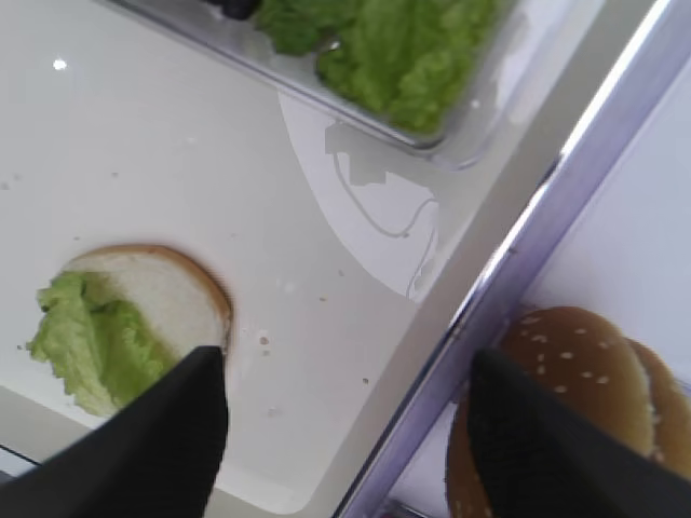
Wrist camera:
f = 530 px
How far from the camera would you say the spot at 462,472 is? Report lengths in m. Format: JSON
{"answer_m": 0.174}

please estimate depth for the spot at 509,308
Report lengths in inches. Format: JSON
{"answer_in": 8.5}

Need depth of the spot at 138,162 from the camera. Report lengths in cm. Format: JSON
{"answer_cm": 22.2}

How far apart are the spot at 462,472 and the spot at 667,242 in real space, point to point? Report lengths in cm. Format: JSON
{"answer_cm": 11.3}

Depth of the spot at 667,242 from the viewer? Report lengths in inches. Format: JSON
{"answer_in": 7.7}

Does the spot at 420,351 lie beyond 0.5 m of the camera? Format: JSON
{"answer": false}

